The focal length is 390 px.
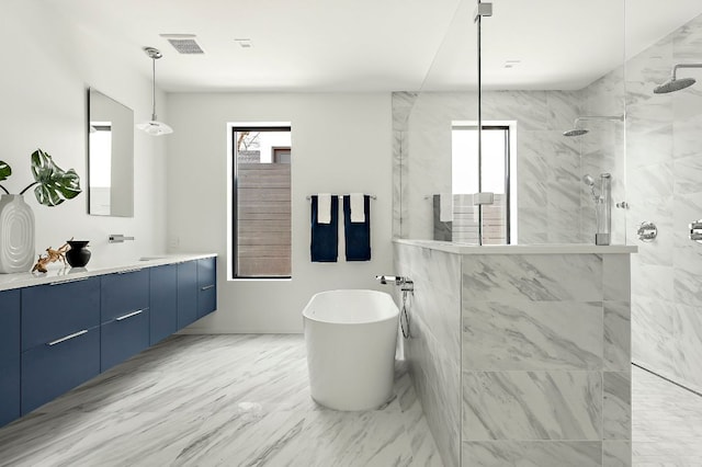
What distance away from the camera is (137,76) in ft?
10.8

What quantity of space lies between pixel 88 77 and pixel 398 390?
9.62ft

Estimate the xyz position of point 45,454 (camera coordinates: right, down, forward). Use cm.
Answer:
(-135, 98, 174)

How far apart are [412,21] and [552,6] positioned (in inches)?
53.8

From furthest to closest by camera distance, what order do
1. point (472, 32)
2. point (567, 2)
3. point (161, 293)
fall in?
1. point (161, 293)
2. point (472, 32)
3. point (567, 2)

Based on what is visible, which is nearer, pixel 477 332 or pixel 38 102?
pixel 477 332

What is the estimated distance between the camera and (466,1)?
5.92 ft

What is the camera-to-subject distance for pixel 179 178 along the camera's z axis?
382 centimetres

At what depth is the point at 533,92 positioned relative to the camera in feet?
4.56

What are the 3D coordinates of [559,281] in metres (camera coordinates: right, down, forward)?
(0.73, 0.17, 1.38)

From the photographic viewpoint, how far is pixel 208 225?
382 cm

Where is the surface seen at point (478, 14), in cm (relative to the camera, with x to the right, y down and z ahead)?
(50, -85, 154)

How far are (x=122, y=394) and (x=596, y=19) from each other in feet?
9.74

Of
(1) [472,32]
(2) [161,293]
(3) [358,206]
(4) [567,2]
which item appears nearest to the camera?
(4) [567,2]

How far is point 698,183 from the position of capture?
7.36 ft

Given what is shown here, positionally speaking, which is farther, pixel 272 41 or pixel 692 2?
pixel 272 41

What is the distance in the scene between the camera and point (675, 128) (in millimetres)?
2324

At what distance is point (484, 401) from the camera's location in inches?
54.5

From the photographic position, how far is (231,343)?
349cm

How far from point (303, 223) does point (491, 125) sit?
8.27 feet

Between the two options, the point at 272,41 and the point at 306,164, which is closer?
the point at 272,41

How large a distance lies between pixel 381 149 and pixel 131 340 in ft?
8.54

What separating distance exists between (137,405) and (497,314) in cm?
205
